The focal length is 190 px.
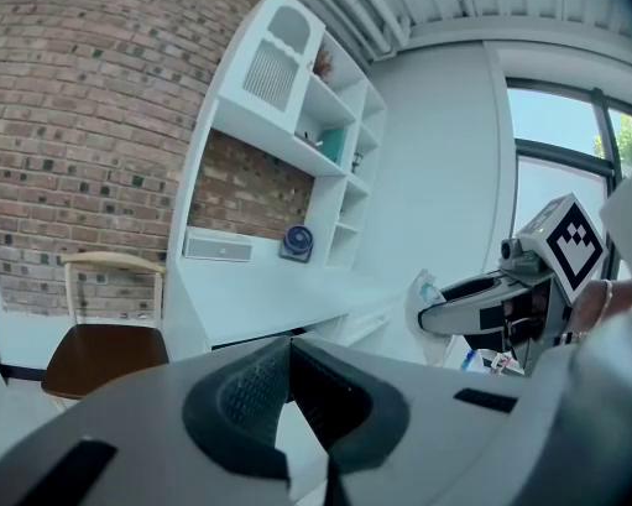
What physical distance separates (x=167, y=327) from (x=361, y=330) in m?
0.705

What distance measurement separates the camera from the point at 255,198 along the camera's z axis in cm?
92.9

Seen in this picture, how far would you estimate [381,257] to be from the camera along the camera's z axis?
1182 mm

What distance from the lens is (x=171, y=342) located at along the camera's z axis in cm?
44.2

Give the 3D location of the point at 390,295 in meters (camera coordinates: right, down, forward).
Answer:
(0.345, 0.194, 0.846)

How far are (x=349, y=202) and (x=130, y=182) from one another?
121.9 centimetres

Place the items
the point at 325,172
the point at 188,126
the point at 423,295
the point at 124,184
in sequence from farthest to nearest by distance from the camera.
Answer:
1. the point at 325,172
2. the point at 188,126
3. the point at 124,184
4. the point at 423,295

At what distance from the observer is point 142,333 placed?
1.634ft

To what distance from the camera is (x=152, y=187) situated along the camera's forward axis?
551 millimetres

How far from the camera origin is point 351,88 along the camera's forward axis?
3.057 ft

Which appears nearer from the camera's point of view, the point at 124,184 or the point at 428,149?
the point at 124,184

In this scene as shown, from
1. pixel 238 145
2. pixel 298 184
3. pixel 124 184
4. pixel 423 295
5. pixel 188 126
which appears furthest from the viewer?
pixel 298 184

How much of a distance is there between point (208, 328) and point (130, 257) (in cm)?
57.4

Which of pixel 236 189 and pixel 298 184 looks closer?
pixel 236 189

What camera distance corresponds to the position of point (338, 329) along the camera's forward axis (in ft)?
1.781

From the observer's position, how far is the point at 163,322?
567mm

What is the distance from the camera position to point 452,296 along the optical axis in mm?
204

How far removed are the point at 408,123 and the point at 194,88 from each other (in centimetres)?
133.3

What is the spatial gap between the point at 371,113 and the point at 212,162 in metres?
1.169

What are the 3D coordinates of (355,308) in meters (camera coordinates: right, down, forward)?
(0.122, 0.169, 0.563)

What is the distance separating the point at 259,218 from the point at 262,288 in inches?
23.73

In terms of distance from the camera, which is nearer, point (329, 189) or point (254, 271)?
point (254, 271)

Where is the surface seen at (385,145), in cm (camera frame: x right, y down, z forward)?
(50.8, -75.1, 119.6)
